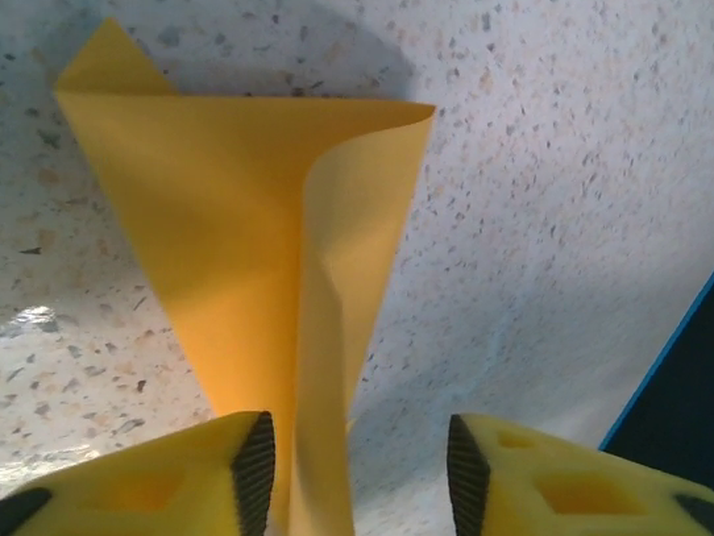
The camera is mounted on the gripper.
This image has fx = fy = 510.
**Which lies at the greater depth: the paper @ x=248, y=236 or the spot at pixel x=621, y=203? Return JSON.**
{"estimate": "spot at pixel x=621, y=203"}

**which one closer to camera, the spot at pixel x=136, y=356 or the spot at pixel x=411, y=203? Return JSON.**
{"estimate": "spot at pixel x=136, y=356"}

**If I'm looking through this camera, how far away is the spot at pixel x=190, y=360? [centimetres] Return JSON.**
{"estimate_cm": 12.4}

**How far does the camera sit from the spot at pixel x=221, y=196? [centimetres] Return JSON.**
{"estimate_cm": 10.3}

